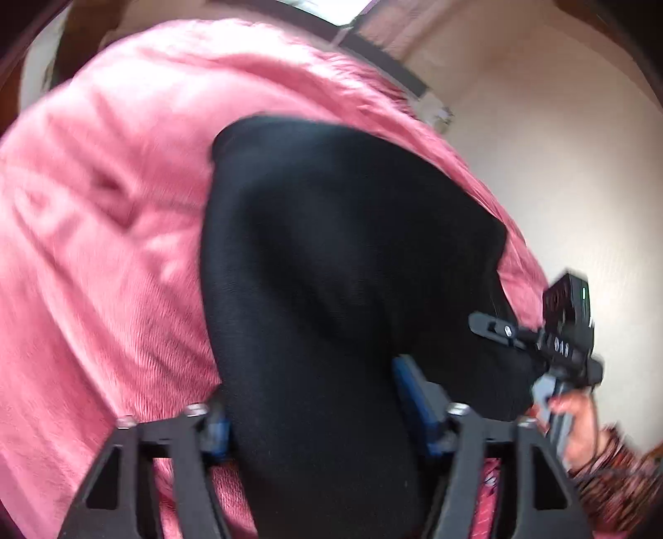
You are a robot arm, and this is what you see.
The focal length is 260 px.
**Question:** How far back from the lens is the surface at 311,483? In inches, please. Roughly is fine. Just the number.
**Answer:** 3

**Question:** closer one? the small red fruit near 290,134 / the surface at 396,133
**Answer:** Not in the image.

**Question:** Do you have the black pants in sight? Reply YES or NO.
**Answer:** YES.

**Question:** How far away does the surface at 317,442 sit from the point where this was shot? In inches, please. Roughly is fine. Just the number.
**Answer:** 3

